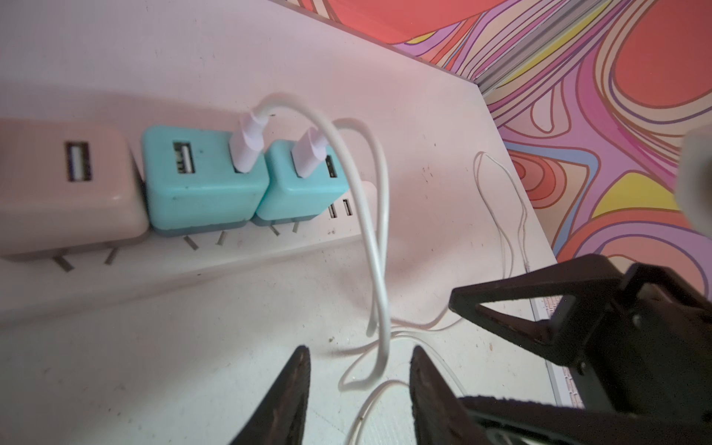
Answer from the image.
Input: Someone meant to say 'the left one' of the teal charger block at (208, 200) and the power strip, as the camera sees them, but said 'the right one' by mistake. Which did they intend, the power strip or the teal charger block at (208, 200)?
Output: the power strip
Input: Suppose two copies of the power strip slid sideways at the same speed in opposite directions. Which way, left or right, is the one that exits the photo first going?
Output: left
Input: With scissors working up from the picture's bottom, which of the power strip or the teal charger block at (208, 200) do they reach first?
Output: the power strip
